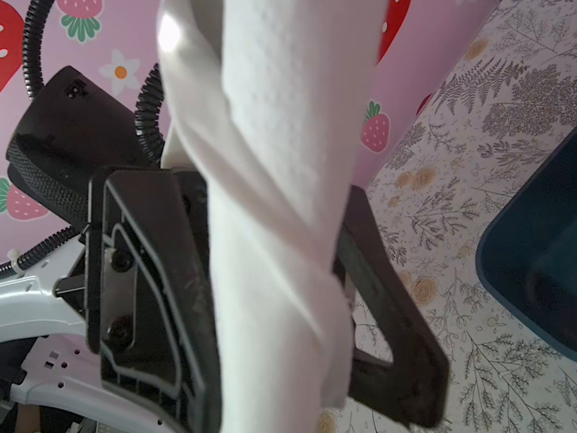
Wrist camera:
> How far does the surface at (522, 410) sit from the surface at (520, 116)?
~13.4in
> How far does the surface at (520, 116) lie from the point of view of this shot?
~21.2in
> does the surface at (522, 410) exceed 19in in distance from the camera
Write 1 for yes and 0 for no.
0
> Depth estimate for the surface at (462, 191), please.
~21.7in
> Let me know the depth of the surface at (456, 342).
~17.4in
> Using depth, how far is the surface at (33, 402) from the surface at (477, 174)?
~21.8in
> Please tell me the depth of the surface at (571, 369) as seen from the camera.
~13.8in
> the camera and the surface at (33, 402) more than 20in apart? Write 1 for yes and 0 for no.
0
